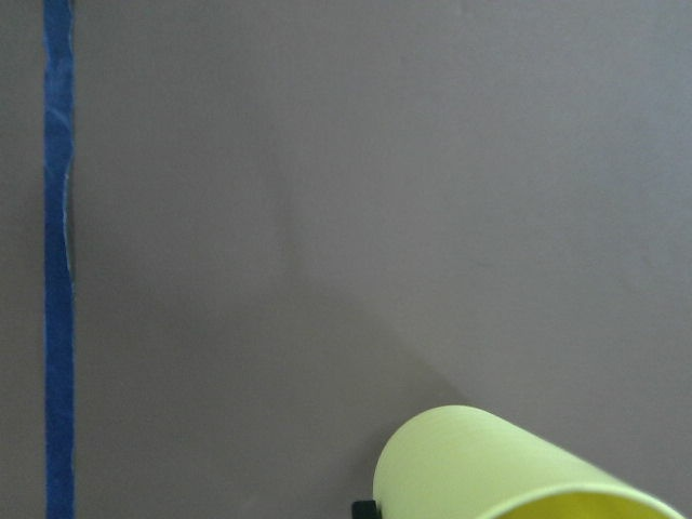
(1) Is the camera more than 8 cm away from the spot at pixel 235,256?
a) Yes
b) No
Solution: a)
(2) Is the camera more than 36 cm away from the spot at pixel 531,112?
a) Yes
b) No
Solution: b)
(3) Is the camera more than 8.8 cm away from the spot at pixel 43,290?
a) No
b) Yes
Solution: b)
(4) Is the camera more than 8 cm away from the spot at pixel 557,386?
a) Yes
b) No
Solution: a)
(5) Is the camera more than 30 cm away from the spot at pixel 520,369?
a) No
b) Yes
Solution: a)
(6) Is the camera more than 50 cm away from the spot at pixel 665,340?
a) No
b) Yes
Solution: a)
